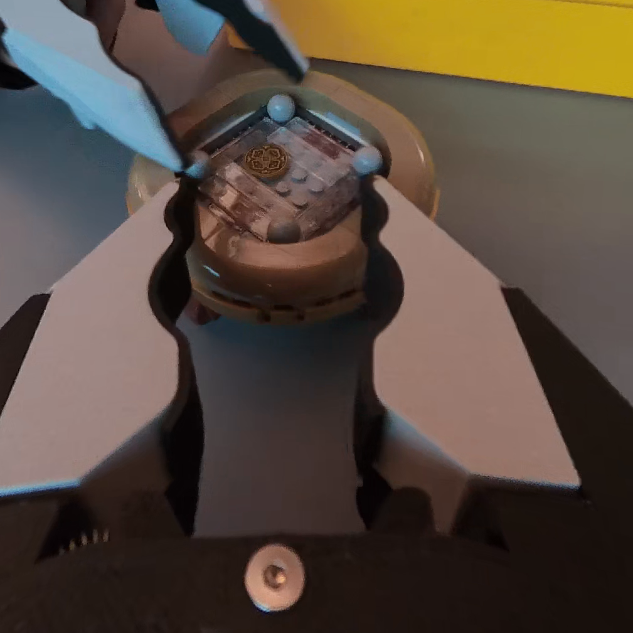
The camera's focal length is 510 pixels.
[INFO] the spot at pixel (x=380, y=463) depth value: 8.0 cm
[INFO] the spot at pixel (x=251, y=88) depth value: 16.9 cm
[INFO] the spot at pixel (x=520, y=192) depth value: 22.5 cm
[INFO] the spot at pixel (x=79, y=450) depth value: 6.8 cm
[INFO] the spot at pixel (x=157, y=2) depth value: 18.8 cm
